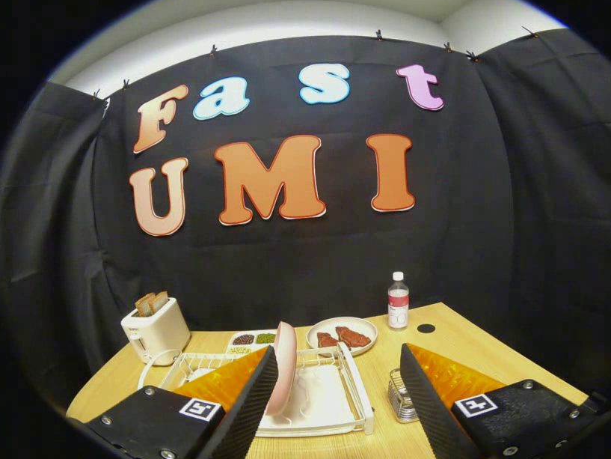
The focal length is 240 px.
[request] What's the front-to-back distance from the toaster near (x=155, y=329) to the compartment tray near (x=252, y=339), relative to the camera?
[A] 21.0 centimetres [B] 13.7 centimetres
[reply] B
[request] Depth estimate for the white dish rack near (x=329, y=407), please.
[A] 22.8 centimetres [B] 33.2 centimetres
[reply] B
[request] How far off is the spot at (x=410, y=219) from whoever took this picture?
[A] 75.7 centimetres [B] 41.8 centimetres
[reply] A
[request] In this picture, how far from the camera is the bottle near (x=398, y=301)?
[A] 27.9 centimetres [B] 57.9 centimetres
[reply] B
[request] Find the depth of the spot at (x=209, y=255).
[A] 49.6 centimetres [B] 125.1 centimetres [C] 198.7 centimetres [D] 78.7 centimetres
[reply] D
